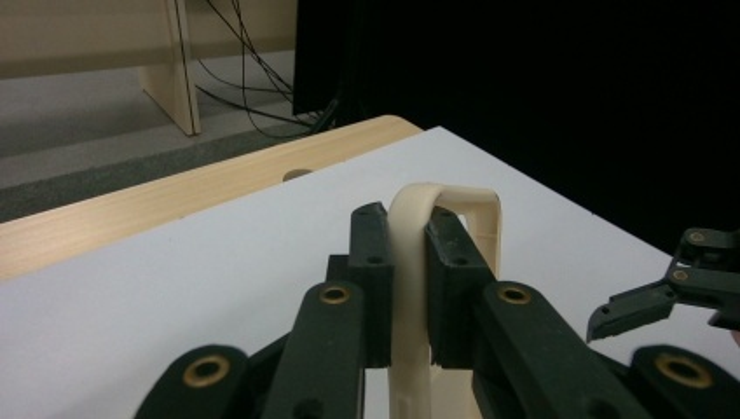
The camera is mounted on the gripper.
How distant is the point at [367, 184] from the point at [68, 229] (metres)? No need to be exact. ~0.30 m
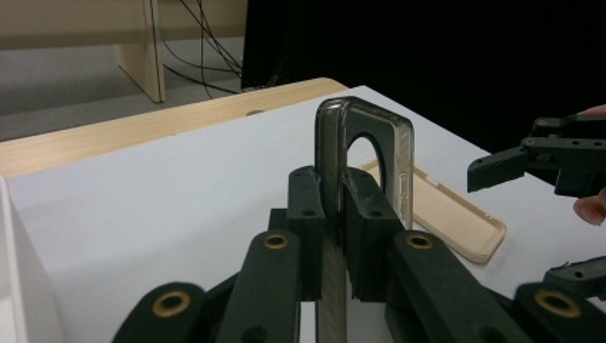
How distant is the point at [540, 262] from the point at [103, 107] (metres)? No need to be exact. ~1.80 m
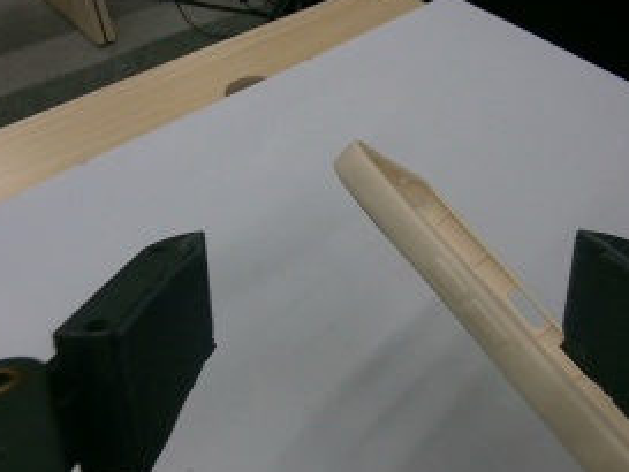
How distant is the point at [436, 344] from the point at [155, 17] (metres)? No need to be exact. ~1.77 m
